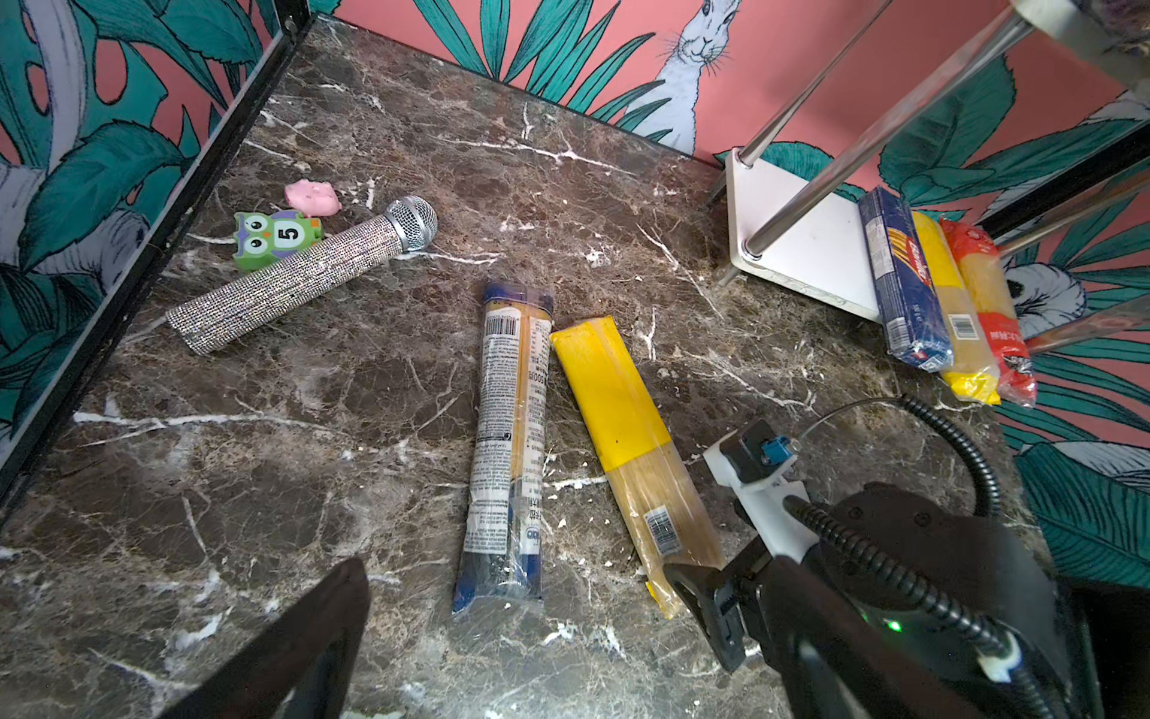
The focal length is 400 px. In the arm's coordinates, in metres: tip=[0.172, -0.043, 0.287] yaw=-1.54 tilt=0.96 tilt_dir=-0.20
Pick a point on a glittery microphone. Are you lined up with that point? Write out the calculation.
Glittery microphone: pixel (225, 313)
Where the gripper would land if lowered straight down: (451, 567)
Error right in the picture ≈ -0.197 m
Error up in the picture ≈ 0.170 m
Picture right, in the arm's axes = (cos(yaw), sin(yaw)) = (cos(-1.54), sin(-1.54)) = (0.031, -1.000)
Picture up, in the arm's axes = (-sin(yaw), cos(yaw)) = (1.000, 0.031)
Move = error right · picture right + error up · picture up = -0.197 · (0.031, -1.000) + 0.170 · (1.000, 0.031) = (0.164, 0.202) m
New position = tip + move = (0.172, -0.043) + (0.164, 0.202) = (0.336, 0.159) m
Length of the move = √(0.164² + 0.202²) = 0.260 m
Lined up (within 0.02 m)? 0.260 ≥ 0.02, so no
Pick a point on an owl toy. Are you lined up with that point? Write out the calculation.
Owl toy: pixel (285, 233)
Where the gripper would land if lowered straight down: (451, 567)
Error right in the picture ≈ -0.184 m
Error up in the picture ≈ 0.264 m
Picture right, in the arm's axes = (cos(yaw), sin(yaw)) = (cos(-1.54), sin(-1.54)) = (0.031, -1.000)
Picture up, in the arm's axes = (-sin(yaw), cos(yaw)) = (1.000, 0.031)
Move = error right · picture right + error up · picture up = -0.184 · (0.031, -1.000) + 0.264 · (1.000, 0.031) = (0.258, 0.192) m
New position = tip + move = (0.172, -0.043) + (0.258, 0.192) = (0.430, 0.149) m
Length of the move = √(0.258² + 0.192²) = 0.322 m
Lined up (within 0.02 m)? 0.322 ≥ 0.02, so no
